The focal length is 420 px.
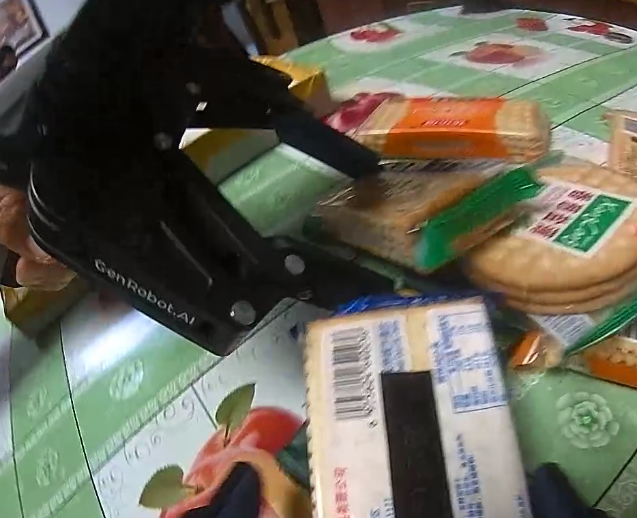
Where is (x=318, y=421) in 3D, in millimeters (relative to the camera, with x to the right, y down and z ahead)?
(-1, 42, 104)

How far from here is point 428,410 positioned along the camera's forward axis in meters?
0.098

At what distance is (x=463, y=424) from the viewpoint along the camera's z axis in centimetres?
9.3

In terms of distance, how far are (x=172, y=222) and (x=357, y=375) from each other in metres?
0.066

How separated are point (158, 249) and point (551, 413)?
0.126m

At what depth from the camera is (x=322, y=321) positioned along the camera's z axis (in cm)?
12.6

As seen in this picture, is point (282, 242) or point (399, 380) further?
point (282, 242)

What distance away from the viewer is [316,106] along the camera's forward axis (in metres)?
0.308

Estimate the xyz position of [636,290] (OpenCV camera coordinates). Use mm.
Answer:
(93, 4, 98)

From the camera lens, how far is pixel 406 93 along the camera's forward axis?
0.318 metres

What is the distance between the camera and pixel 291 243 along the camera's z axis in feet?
0.449

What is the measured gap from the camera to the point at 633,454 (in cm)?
9.0

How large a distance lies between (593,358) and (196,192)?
13.2 centimetres

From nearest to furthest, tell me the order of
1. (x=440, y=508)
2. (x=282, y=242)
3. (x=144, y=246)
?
(x=440, y=508) → (x=144, y=246) → (x=282, y=242)

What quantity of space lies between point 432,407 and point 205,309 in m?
0.064

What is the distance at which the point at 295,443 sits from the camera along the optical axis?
131 mm

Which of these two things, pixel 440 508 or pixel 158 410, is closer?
pixel 440 508

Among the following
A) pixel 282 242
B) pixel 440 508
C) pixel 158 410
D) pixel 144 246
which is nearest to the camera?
pixel 440 508

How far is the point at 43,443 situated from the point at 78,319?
8.5 cm

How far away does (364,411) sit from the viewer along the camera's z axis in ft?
0.335

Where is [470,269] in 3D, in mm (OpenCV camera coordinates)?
(49, 2, 130)

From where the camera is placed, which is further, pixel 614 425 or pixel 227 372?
pixel 227 372
